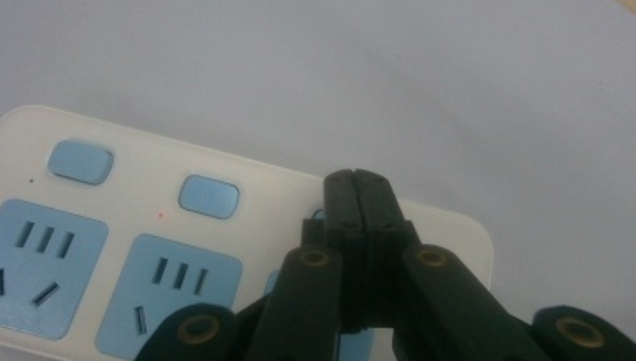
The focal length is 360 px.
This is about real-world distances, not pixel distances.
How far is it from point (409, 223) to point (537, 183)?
0.101m

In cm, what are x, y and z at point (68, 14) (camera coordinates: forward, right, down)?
(15.8, -11.1, -7.4)

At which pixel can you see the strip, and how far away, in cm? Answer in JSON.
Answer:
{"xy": [96, 226], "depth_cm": 10.9}

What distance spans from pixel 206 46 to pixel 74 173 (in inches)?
3.08

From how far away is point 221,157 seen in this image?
0.383 ft

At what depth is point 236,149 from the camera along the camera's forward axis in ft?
0.486

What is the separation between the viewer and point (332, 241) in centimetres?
7.8

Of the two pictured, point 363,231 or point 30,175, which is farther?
point 30,175

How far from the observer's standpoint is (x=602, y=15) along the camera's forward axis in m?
0.174

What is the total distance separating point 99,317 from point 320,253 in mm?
74

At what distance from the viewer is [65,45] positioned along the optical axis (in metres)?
0.154

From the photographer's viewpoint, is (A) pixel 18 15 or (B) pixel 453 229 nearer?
(B) pixel 453 229

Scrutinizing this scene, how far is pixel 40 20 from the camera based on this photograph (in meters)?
0.156

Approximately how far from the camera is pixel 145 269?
0.107 metres

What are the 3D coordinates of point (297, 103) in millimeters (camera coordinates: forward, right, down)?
(155, -9, -33)

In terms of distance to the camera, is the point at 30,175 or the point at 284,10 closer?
the point at 30,175

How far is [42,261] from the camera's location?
4.16 inches
